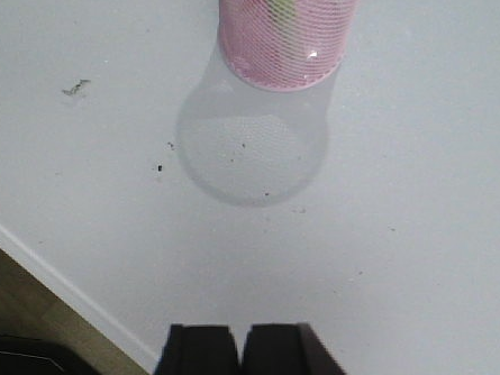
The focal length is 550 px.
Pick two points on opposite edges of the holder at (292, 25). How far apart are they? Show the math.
Actual size ≈ 7.2 cm
Edge pixels: (219, 26), (347, 26)
Size in the image = 347 − 219 = 128 px
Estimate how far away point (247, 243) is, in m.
0.315
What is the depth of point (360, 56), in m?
0.354
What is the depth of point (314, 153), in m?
0.333
